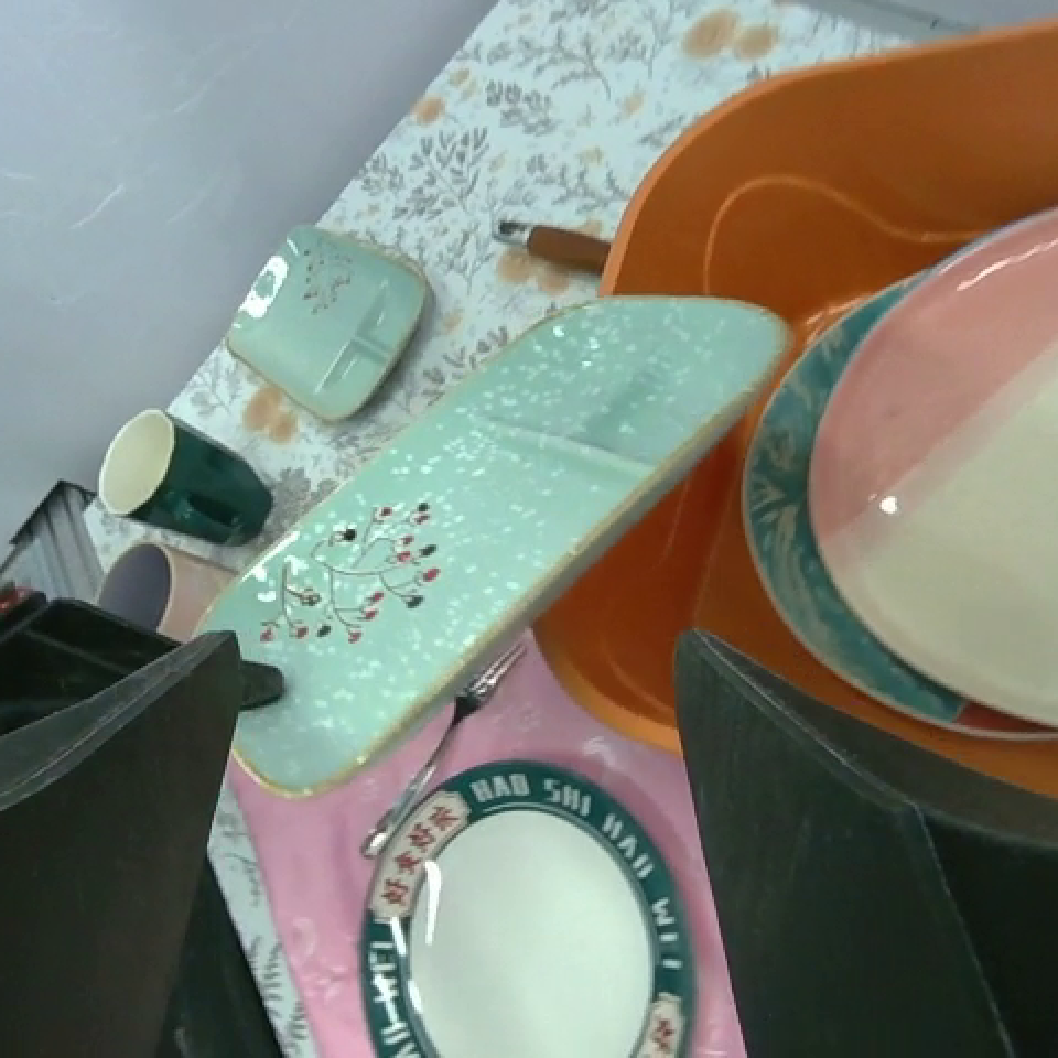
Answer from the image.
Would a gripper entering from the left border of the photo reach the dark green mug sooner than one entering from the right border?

yes

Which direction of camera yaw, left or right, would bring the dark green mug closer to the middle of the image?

left

